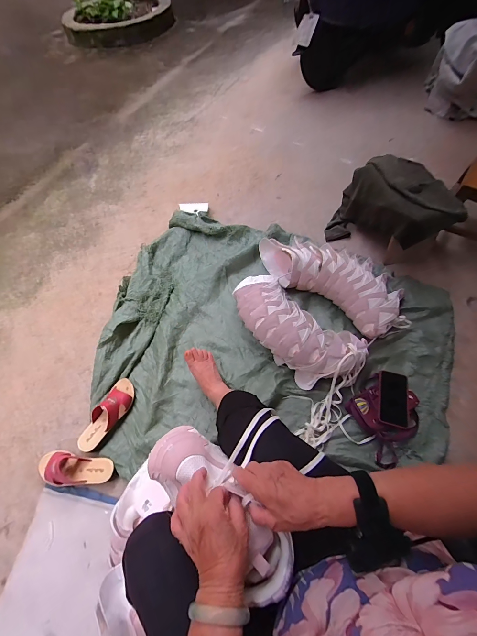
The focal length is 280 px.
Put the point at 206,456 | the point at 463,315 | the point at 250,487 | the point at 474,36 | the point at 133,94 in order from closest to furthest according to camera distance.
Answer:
the point at 250,487 < the point at 206,456 < the point at 463,315 < the point at 474,36 < the point at 133,94

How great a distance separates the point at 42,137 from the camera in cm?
189.9

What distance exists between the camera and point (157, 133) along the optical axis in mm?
1843

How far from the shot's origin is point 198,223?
4.115 feet

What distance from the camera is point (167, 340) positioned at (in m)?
0.980

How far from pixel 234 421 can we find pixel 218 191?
1306mm

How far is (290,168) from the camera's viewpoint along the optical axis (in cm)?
150.5

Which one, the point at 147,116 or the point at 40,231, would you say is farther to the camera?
the point at 147,116

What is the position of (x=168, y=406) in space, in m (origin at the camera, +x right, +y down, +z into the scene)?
(-0.225, 0.281, 0.888)

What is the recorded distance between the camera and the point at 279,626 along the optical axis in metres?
0.352

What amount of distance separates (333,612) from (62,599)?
28.42 inches

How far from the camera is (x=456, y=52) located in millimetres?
1448

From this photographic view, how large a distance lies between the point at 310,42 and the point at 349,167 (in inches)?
32.68

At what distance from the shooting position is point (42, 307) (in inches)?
45.38

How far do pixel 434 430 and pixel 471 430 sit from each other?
100mm

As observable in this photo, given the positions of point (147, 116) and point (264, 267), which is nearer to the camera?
point (264, 267)

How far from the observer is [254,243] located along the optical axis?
115.8 cm

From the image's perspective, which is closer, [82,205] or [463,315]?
[463,315]

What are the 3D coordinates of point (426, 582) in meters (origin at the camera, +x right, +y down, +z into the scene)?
(0.169, 0.237, 0.250)

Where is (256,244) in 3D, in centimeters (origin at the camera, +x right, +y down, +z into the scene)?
(7.4, -30.3, 114.9)

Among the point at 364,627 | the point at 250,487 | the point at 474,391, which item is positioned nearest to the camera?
the point at 364,627

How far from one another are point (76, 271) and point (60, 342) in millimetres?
364

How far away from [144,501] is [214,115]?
2227 millimetres
